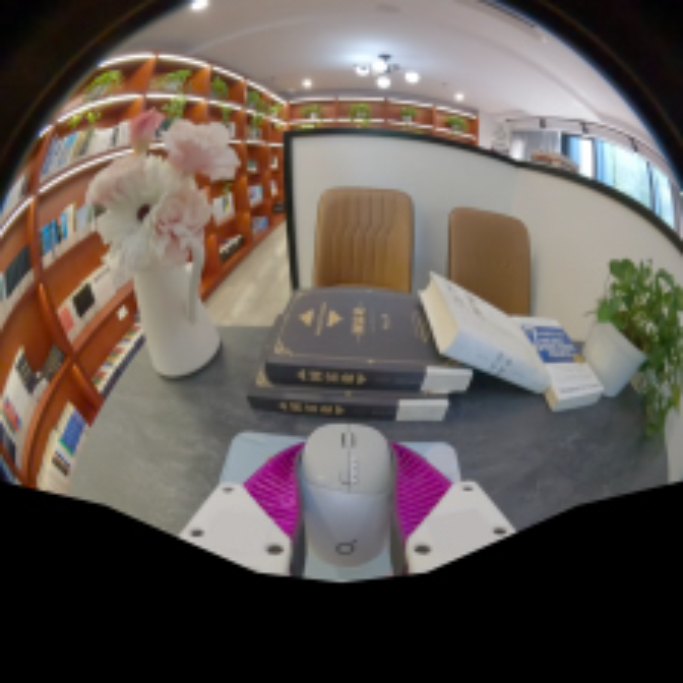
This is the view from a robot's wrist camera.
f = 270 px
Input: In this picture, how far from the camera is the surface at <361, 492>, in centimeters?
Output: It's 10.6 centimeters away.
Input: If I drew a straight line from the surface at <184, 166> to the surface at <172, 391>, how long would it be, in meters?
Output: 0.298 meters
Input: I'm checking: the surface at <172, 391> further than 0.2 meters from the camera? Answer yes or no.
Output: yes
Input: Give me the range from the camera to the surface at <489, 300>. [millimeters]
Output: The depth is 897 millimeters.
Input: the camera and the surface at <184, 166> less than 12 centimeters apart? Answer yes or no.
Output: no
